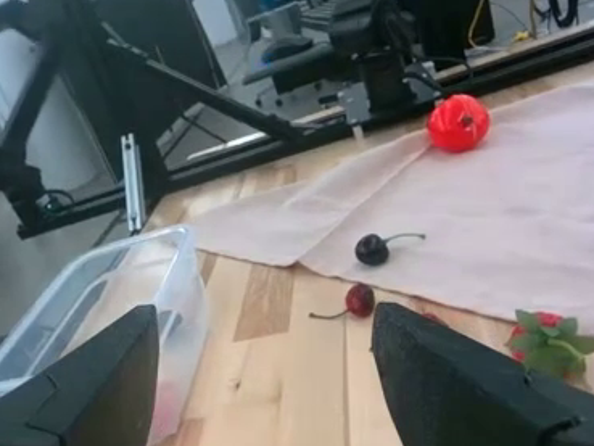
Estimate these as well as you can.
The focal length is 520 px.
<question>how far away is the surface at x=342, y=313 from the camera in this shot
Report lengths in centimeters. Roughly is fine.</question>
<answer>About 40 centimeters from the camera.</answer>
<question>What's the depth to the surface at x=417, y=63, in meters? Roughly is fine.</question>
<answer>Maybe 0.74 meters.</answer>
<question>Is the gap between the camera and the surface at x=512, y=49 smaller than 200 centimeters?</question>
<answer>yes</answer>
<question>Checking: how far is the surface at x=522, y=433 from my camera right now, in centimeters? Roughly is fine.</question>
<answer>The depth is 7 centimeters.</answer>
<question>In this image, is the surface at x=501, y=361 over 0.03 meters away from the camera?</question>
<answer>yes</answer>
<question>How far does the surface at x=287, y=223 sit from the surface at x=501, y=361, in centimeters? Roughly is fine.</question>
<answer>Roughly 48 centimeters.</answer>
